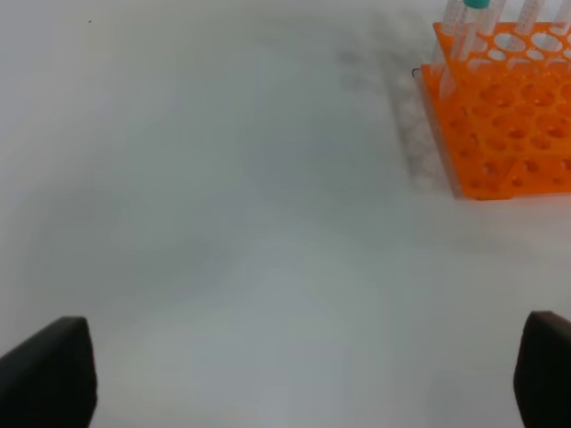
- What's the spatial distance between the surface at (491, 275) and the surface at (477, 370) in cm?
- 8.0 cm
- What's the distance from my viewpoint to the surface at (338, 112) in cm?
- 53.1 cm
- Camera distance of the surface at (522, 180) in cm?
- 47.2 cm
- Camera-to-surface at (61, 49) range in cm?
- 56.1 cm
- The surface at (556, 239) is how far from the camera in cm?
- 45.3 cm
- What's the camera's distance to the surface at (491, 275) in cm?
- 42.7 cm
- Where along the depth axis is the surface at (477, 370), counting from the camera in cm?
- 38.0 cm
